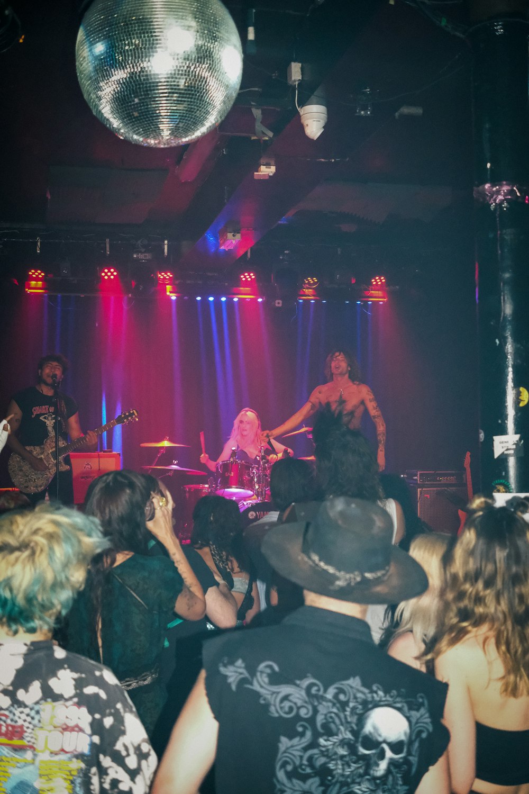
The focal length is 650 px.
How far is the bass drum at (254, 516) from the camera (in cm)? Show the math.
Edge pixels: (241, 522), (271, 503)
Real size ≈ 32.3 cm
Size in the image = √((271 − 241)² + (522 − 503)²) = 36 px
Distance = focal length × real size ÷ size in the image = 650 × 32.3 ÷ 36 = 583.2 cm
